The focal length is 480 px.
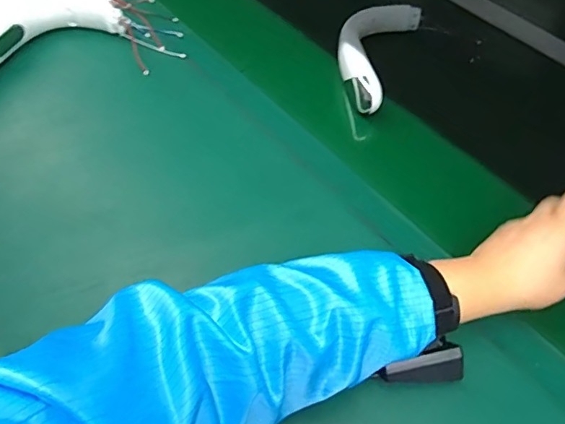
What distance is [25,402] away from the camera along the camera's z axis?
0.226 meters

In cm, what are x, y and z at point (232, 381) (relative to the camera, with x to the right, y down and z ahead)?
(-3.0, 10.2, 29.8)

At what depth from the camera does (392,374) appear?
0.394 meters

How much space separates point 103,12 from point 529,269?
0.639 m

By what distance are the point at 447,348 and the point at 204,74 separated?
0.480m

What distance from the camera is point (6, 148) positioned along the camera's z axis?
0.570m

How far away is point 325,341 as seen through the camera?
33.1 cm

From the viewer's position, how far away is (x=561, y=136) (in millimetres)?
1622

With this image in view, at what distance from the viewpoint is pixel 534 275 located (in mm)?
400

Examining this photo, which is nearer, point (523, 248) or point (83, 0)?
point (523, 248)

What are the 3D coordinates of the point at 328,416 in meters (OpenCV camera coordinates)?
(0.038, 0.165, 0.398)

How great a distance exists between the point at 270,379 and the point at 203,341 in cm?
5.5

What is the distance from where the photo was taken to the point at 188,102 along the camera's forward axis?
0.647 metres

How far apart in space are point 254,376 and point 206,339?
1.50 inches

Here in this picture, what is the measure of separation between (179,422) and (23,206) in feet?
1.208

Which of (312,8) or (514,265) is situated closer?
(514,265)

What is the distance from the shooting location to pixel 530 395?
40.5 cm

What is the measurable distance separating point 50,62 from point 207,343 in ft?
1.752

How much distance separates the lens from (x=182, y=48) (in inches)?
27.20

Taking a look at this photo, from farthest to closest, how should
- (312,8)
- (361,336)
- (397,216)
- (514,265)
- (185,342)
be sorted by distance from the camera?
1. (312,8)
2. (397,216)
3. (514,265)
4. (361,336)
5. (185,342)

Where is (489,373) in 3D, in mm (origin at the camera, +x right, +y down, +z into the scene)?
(179, 138, 414)

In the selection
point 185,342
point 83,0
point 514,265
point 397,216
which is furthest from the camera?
point 83,0

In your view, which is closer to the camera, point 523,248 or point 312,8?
point 523,248
